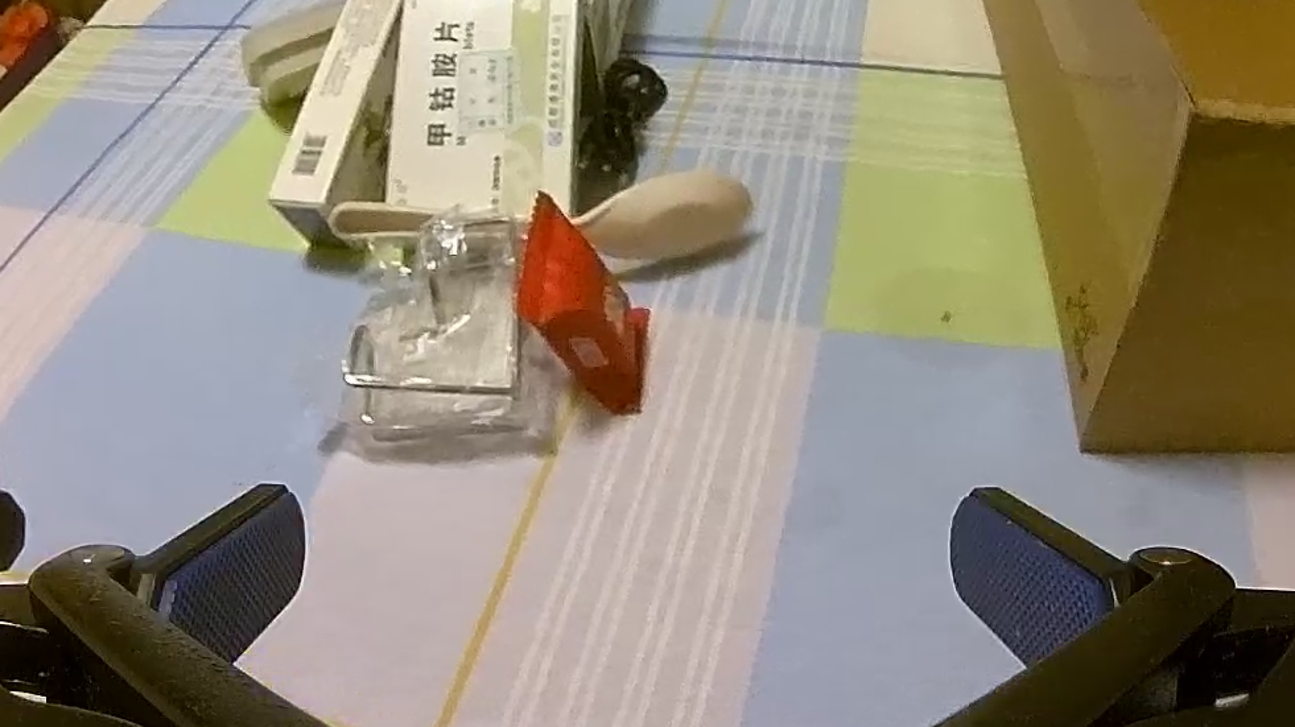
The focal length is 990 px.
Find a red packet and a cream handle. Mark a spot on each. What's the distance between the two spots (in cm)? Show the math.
Red packet: at (584, 304), depth: about 29.2 cm
Cream handle: at (671, 210), depth: about 34.6 cm
Difference in the image plane: about 4.1 cm
Depth difference = 34.6 - 29.2 = 5.4 cm
Distance = sqrt(difference in the image plane^2 + depth difference^2) = sqrt(4.1^2 + 5.4^2) = 6.8 cm
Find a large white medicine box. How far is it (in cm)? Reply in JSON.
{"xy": [486, 79], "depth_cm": 36.8}
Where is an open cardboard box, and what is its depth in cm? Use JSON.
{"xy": [1293, 162], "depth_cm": 19.9}
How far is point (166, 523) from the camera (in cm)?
29.1
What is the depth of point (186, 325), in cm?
36.1
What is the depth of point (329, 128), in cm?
36.6
